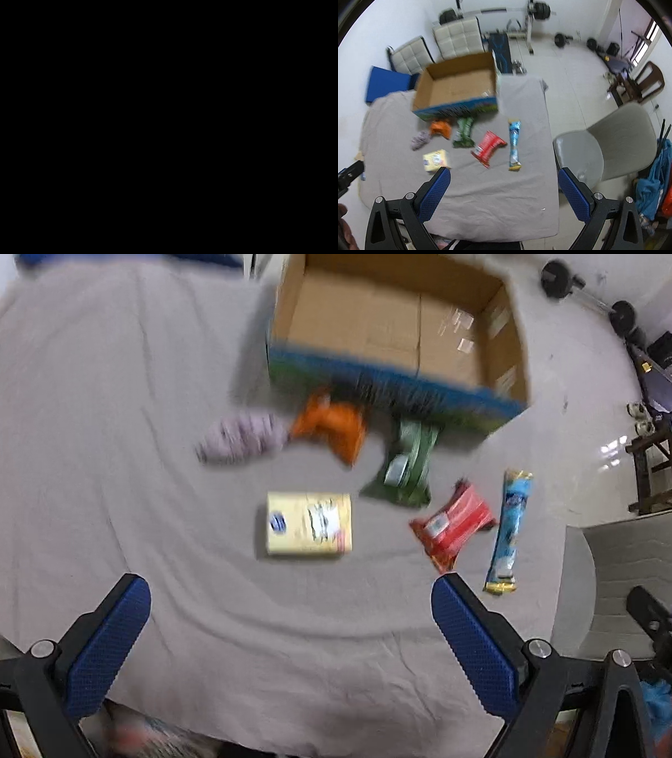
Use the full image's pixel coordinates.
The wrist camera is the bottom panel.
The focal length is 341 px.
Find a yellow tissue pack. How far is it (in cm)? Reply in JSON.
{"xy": [308, 523], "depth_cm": 33.5}
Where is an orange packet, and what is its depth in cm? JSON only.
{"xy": [333, 425], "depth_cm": 36.2}
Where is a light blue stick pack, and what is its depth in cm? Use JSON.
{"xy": [507, 531], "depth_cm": 34.9}
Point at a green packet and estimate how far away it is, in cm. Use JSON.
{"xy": [405, 464], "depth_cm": 36.5}
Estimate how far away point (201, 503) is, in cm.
35.0
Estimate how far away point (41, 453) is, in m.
0.348
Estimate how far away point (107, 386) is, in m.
0.377
